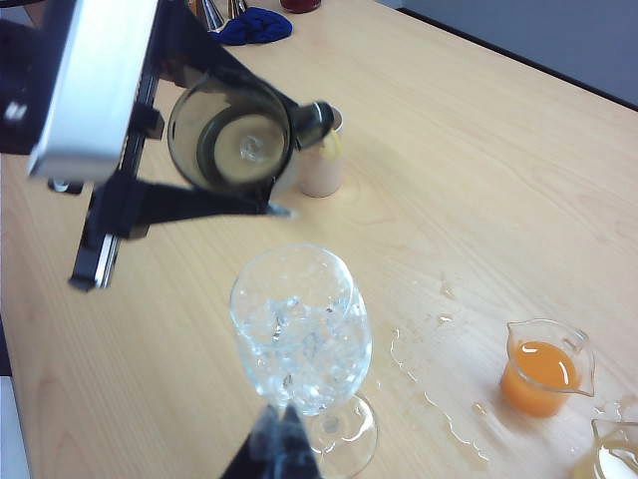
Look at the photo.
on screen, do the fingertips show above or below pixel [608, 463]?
above
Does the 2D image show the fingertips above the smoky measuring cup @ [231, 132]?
no
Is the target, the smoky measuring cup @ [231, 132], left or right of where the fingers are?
left
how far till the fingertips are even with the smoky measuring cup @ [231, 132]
6.2 in
